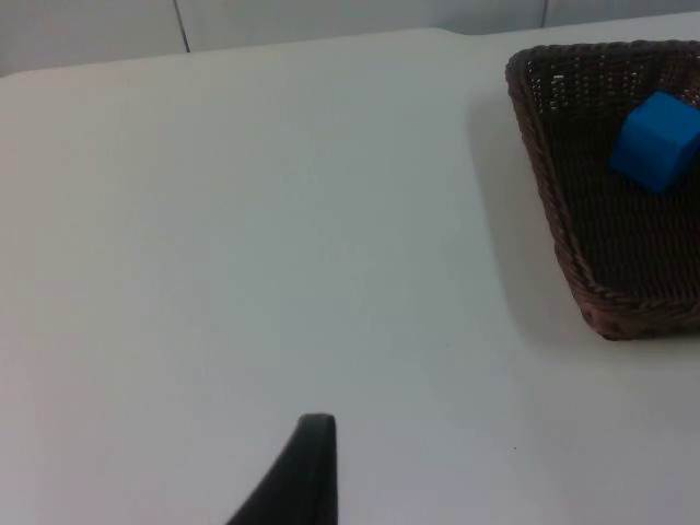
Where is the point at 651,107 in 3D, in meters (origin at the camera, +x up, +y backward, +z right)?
(0.131, -0.532, 0.233)

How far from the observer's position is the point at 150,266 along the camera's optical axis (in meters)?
0.533

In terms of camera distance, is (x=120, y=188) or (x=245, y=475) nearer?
(x=245, y=475)

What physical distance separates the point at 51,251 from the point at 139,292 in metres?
0.092

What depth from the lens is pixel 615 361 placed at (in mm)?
461

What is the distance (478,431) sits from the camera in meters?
0.431

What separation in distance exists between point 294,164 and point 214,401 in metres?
0.245

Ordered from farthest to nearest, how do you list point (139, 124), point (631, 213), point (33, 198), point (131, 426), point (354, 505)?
point (139, 124) > point (33, 198) > point (631, 213) > point (131, 426) > point (354, 505)

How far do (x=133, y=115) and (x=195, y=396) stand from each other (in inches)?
13.19

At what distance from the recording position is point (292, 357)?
0.472 m

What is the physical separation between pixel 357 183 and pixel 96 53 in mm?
343

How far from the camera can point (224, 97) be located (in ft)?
2.222

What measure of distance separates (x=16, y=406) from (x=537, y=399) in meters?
0.348

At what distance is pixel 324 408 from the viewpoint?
1.461ft

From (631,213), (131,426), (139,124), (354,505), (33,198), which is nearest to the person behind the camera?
(354,505)

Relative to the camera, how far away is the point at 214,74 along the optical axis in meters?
0.704

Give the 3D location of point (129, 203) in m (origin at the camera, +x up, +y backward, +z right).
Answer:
(0.061, -0.581, -0.193)

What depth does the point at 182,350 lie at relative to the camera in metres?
0.479

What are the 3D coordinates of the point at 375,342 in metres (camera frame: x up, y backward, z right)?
(-0.049, -0.478, 0.015)

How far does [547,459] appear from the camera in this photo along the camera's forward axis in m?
0.417

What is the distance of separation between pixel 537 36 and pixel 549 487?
0.510 m

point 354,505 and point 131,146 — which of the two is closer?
point 354,505

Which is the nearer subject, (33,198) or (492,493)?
(492,493)
